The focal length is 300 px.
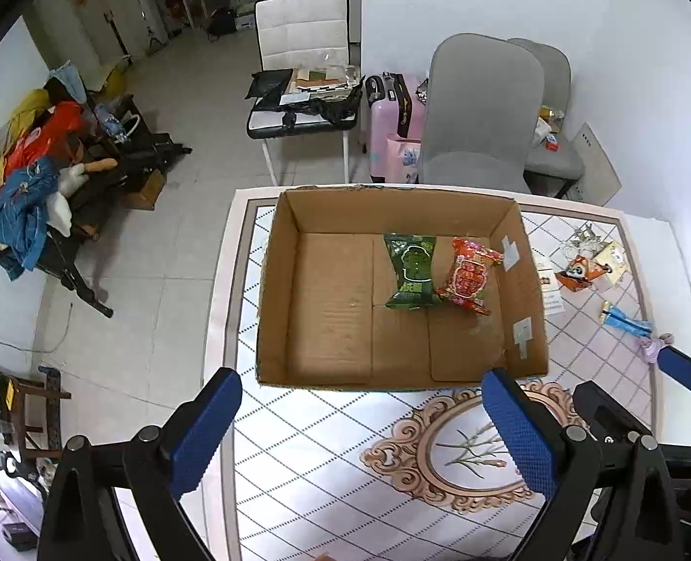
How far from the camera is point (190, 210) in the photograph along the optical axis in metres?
1.41

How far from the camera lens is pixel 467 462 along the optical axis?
34.6cm

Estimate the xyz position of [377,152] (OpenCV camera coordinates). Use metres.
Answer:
(0.126, -0.517, 1.131)

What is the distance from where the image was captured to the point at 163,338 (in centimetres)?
116.8

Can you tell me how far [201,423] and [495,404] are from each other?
0.332 feet

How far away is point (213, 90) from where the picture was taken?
186.9cm

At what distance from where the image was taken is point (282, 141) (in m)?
1.55

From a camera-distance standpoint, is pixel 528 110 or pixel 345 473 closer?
pixel 345 473

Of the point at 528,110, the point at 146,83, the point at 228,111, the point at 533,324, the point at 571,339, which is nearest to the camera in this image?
the point at 533,324

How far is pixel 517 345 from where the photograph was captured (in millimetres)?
360

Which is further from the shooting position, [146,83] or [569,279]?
[146,83]

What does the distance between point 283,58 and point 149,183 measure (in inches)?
39.00

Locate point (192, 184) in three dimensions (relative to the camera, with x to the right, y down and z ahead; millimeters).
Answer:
(-865, -535, 1480)

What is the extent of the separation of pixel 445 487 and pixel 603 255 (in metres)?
0.49

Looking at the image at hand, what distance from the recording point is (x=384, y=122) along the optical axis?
3.312ft

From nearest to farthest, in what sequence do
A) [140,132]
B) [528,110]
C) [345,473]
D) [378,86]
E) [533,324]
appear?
[533,324], [345,473], [528,110], [378,86], [140,132]

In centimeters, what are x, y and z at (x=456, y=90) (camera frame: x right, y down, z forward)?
(31.6, -55.6, 71.0)

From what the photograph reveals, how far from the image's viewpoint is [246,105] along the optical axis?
1.73 metres

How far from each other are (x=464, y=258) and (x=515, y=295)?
0.305 feet

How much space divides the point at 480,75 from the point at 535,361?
2.602 feet

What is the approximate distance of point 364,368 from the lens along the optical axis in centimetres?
39.7

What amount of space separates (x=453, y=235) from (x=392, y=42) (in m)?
1.01

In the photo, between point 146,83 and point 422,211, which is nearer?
point 422,211
